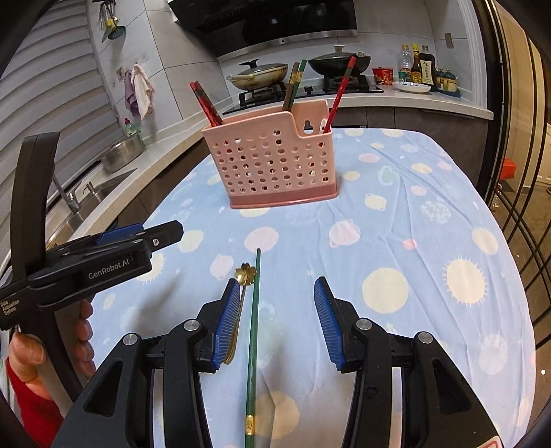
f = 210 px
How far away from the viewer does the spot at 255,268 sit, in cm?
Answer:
25.0
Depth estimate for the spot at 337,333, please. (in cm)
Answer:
7.6
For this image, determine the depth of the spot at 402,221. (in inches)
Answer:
10.0
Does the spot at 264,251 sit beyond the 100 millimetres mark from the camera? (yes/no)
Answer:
Yes
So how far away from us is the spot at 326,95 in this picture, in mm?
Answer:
744
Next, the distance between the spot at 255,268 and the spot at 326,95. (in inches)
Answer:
32.3
